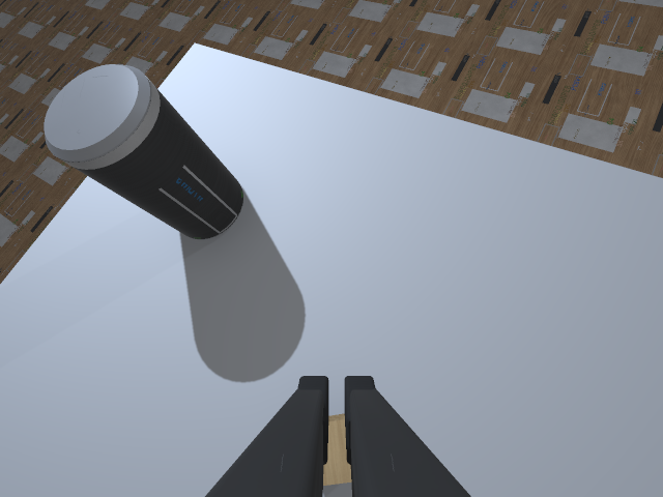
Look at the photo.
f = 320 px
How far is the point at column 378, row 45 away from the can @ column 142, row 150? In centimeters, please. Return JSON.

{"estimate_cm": 147.9}

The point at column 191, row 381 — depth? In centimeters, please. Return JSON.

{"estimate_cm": 23.8}

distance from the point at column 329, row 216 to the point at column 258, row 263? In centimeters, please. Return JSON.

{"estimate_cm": 6.9}

